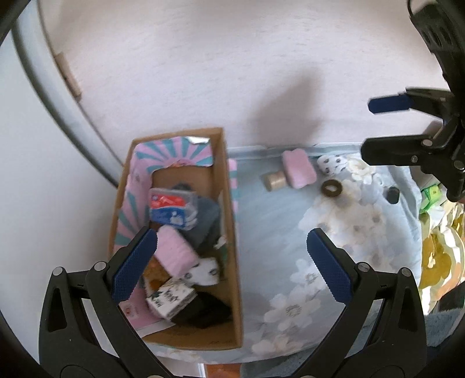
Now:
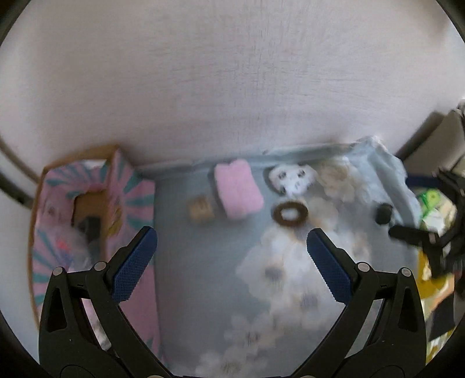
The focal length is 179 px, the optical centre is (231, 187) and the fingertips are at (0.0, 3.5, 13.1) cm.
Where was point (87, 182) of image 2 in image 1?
[176, 157]
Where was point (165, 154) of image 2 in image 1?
[248, 140]
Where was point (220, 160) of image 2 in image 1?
[286, 148]
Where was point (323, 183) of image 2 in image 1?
[350, 171]
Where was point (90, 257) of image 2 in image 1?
[197, 210]
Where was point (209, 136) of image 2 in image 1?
[279, 130]
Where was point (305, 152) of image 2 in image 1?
[339, 147]
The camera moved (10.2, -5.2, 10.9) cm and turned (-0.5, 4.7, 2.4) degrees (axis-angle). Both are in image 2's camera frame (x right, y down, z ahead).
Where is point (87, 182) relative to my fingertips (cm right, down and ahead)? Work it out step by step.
Same point in image 1: (176, 157)
Lens distortion: too large to triangulate
Depth ≈ 22.9 cm
Right of the camera ≈ -24.4 cm
Down from the camera ≈ -0.8 cm
Offset = (right, down, depth) - fingertips = (-24.4, -0.8, 22.9) - (0.0, 3.5, 13.1) = (-24.4, -4.3, 9.8) cm
Would the fingertips close on that exact spot? no
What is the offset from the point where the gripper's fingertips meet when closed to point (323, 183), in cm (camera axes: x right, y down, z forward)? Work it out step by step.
Same point in image 1: (350, 171)
Lens distortion: too large to triangulate
Depth ≈ 28.7 cm
Right of the camera ≈ 16.2 cm
Down from the camera ≈ -0.6 cm
Offset = (right, down, depth) - fingertips = (16.2, -0.6, 28.7) - (0.0, 3.5, 13.1) = (16.2, -4.1, 15.6) cm
Would the fingertips close on that exact spot? no
